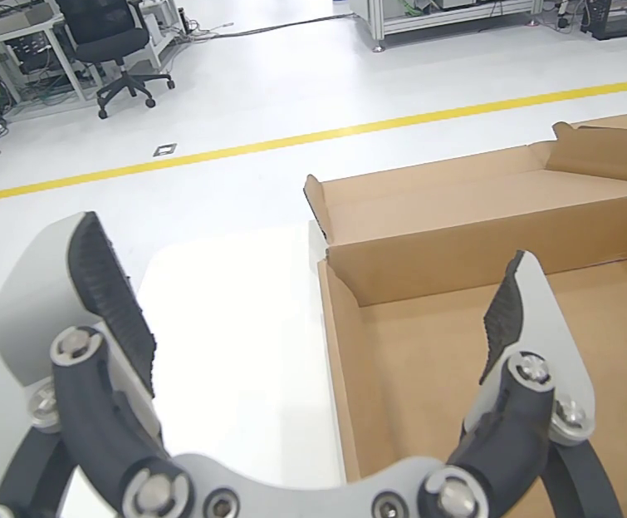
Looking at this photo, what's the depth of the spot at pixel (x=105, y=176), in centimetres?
218.9

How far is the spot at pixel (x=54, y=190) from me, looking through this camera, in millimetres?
2171

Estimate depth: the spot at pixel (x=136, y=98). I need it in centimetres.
303.5

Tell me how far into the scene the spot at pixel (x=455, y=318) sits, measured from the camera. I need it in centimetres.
35.2

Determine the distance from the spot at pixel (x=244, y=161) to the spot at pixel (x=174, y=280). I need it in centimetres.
170.8

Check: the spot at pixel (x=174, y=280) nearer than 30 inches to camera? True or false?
True.

